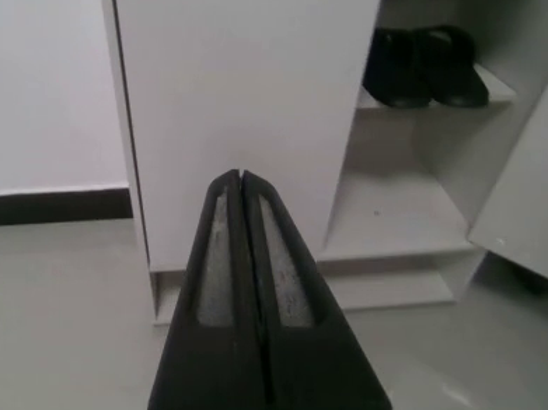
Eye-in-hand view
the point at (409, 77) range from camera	645 mm
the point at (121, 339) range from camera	710 mm
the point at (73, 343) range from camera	693 mm
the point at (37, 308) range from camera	729 mm
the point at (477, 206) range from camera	747 mm
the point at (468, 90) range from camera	628 mm
